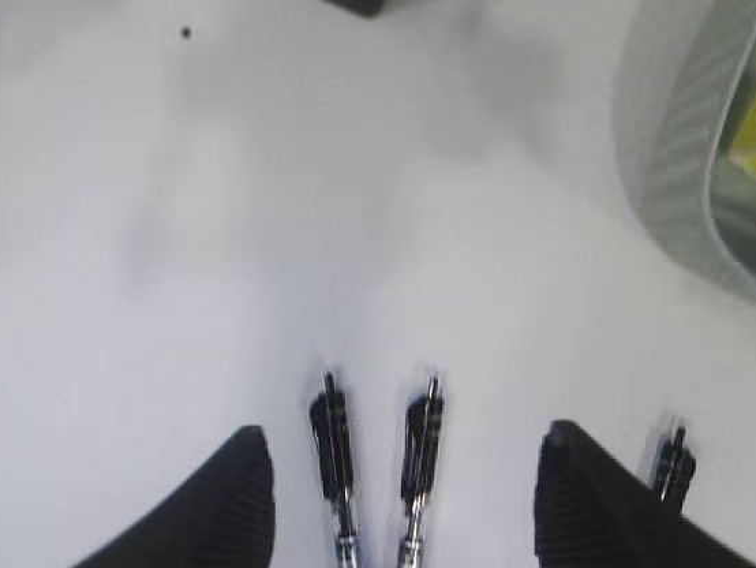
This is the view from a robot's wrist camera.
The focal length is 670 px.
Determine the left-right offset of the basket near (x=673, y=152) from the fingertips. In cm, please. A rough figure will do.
11 centimetres to the right
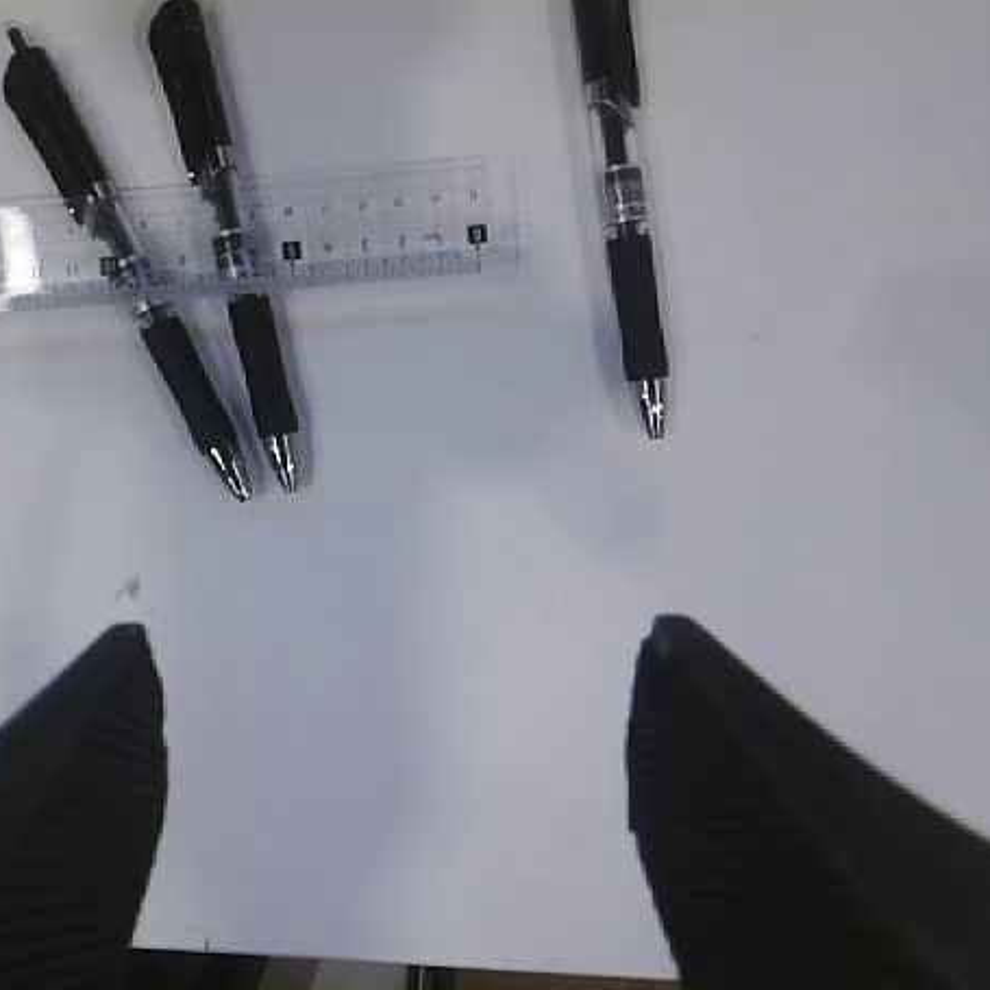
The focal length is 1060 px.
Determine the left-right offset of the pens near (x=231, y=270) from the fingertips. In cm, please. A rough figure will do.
4 centimetres to the left
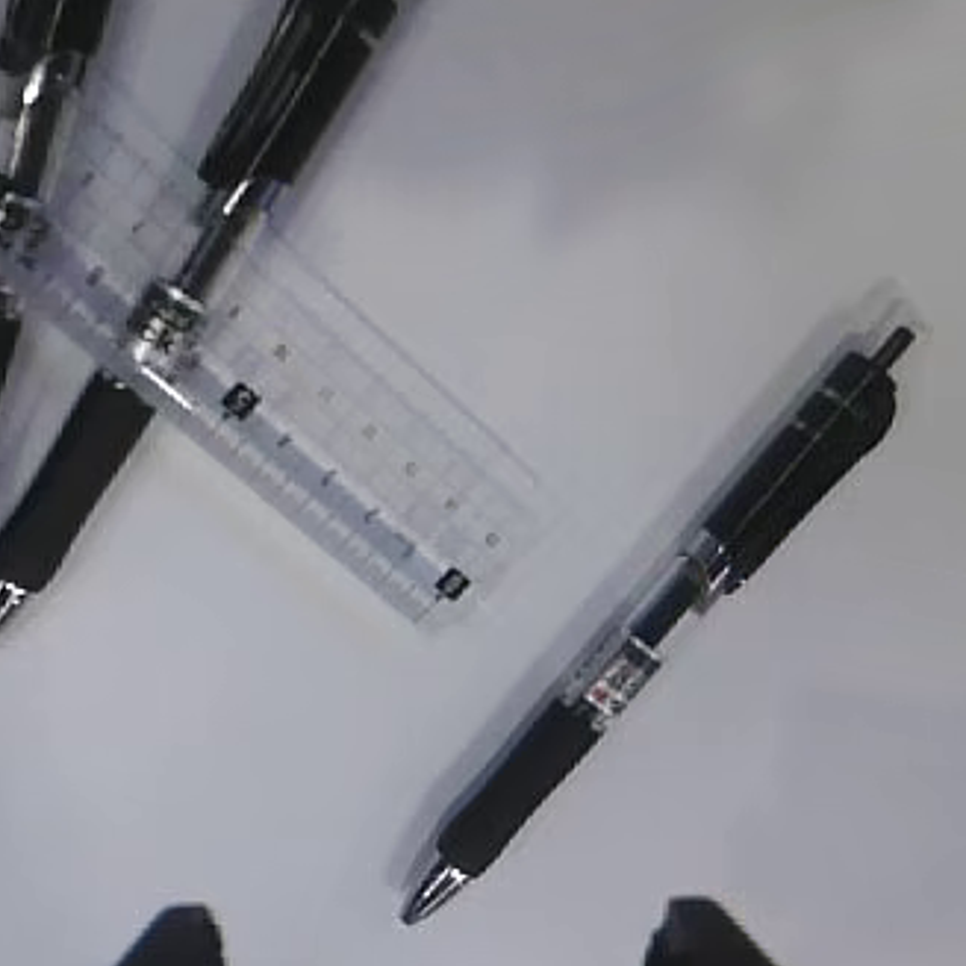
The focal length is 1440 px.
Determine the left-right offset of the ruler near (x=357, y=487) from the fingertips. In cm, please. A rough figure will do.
1 centimetre to the left
